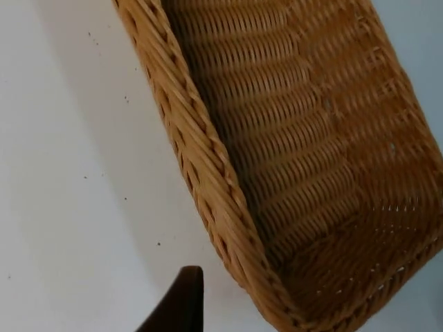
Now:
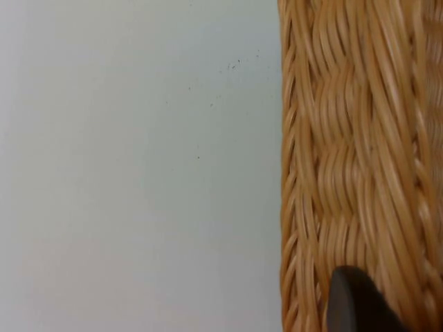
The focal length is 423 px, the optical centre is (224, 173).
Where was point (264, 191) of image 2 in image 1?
out of view
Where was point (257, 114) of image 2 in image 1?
out of view
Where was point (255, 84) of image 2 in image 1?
out of view
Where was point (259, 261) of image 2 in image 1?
out of view
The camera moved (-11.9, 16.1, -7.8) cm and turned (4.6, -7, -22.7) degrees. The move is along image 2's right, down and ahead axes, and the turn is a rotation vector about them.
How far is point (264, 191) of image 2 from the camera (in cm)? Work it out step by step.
Same point in image 1: out of view, so can't triangulate
Depth by eye ≈ 28.0 cm
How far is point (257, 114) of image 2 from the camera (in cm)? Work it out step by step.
Same point in image 1: out of view, so can't triangulate
Depth by eye ≈ 28.6 cm
